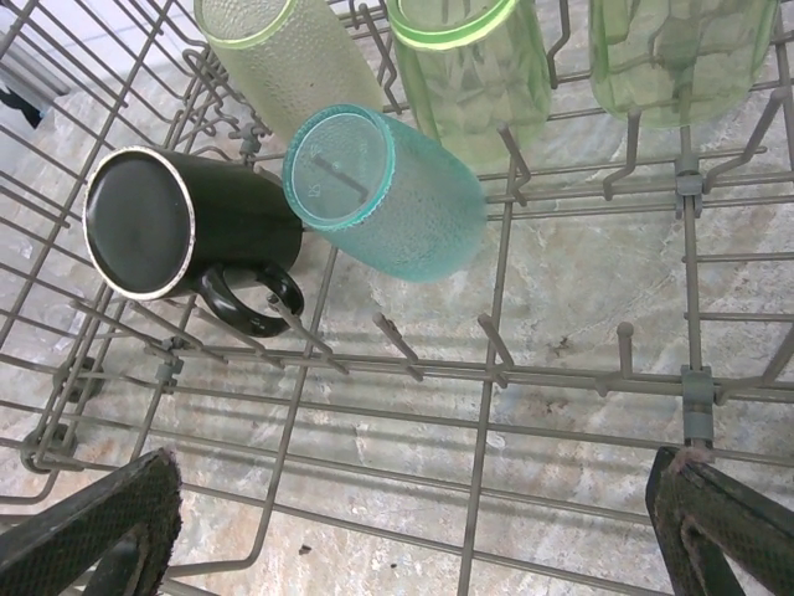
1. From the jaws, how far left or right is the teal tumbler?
0.8 centimeters to the left
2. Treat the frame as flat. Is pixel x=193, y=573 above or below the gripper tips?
below
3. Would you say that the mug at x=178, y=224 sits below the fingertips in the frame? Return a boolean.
false
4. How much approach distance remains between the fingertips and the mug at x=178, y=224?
16.4 centimeters
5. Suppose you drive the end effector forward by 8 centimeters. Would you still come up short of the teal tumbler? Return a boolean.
true
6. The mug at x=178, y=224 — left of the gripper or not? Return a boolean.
true
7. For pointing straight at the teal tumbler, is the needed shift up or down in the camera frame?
up
